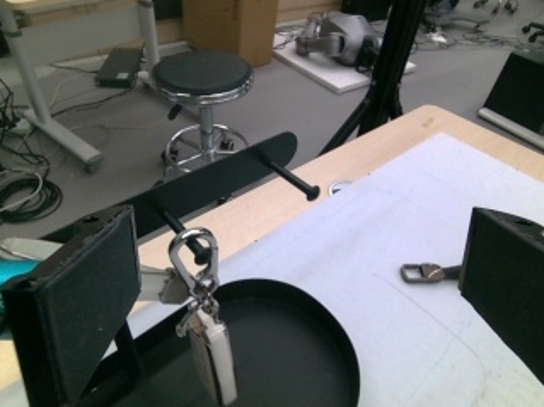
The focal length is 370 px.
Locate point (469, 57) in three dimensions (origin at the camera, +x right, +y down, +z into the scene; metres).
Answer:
(1.385, -1.028, 2.617)

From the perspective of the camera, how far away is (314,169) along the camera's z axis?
1.796ft

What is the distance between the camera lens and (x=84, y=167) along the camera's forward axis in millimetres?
1438

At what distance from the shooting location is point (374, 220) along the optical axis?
449 millimetres

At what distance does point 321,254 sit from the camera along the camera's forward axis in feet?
1.324

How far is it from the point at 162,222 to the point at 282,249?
23.4 centimetres

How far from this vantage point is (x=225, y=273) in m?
0.376

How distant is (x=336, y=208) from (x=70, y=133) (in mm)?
1376

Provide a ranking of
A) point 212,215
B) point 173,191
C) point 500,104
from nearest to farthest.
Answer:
1. point 173,191
2. point 212,215
3. point 500,104

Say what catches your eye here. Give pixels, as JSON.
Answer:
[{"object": "small key fob", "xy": [212, 358]}, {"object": "silver clip", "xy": [193, 256]}]

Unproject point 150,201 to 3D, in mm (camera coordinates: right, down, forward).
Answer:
(-57, -1, 172)

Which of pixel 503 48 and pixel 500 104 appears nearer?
pixel 500 104

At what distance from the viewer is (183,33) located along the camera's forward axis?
241.8cm

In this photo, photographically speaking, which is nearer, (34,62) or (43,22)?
(43,22)

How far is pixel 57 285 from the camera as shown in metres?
0.060

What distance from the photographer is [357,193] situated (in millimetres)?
483

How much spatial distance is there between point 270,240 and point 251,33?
1942 mm

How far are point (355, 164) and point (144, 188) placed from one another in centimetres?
101.7
